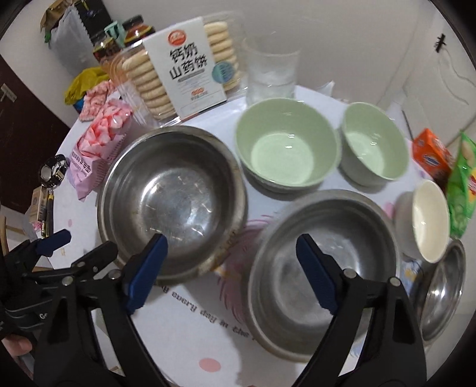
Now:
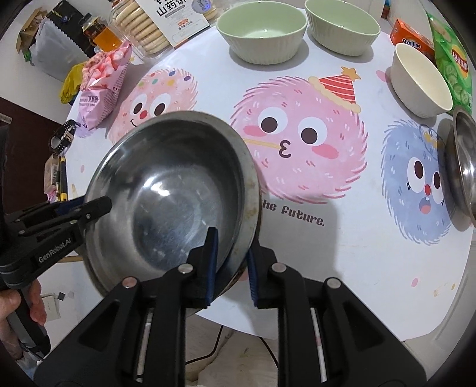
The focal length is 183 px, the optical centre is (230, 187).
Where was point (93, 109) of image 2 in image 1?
[84, 179]
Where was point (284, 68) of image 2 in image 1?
[295, 196]
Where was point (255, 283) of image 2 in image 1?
on the gripper
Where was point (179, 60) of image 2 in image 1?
hidden
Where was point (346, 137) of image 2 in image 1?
hidden
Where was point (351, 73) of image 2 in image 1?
hidden
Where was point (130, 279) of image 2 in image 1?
on the gripper
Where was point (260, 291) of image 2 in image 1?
on the gripper
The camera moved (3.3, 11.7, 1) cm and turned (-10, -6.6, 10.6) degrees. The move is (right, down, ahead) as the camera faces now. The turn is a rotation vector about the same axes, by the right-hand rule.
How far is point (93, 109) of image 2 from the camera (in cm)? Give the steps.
Same point in image 1: (84, 179)
Lens distortion: too large to triangulate
Depth by eye: about 21.7 cm
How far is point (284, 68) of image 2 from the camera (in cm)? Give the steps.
Same point in image 1: (295, 196)
Lens distortion: too large to triangulate
Depth by eye: about 20.2 cm
